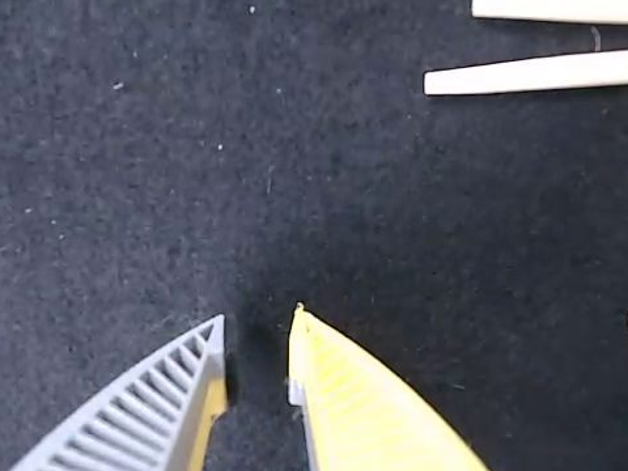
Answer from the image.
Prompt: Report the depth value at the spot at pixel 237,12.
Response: Around 4.5 in

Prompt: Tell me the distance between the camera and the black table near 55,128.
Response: Around 4.7 in

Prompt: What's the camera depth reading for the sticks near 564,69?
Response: Around 4.5 in

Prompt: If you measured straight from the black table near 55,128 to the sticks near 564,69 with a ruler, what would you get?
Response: Around 3.9 in

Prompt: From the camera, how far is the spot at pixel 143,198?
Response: Around 4.7 in

